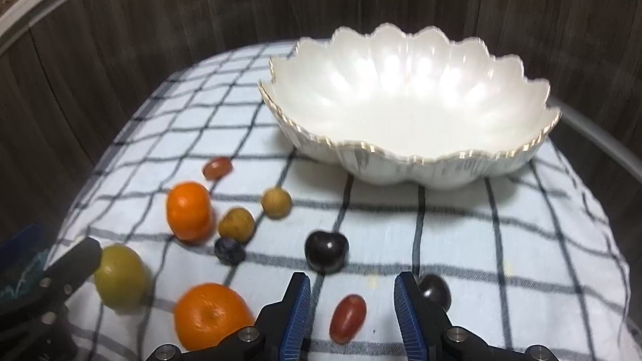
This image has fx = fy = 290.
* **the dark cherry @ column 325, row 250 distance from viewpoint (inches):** 6.8
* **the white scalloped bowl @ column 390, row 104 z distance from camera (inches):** 12.3
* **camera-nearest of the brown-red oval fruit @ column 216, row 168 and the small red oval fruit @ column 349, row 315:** small red oval fruit
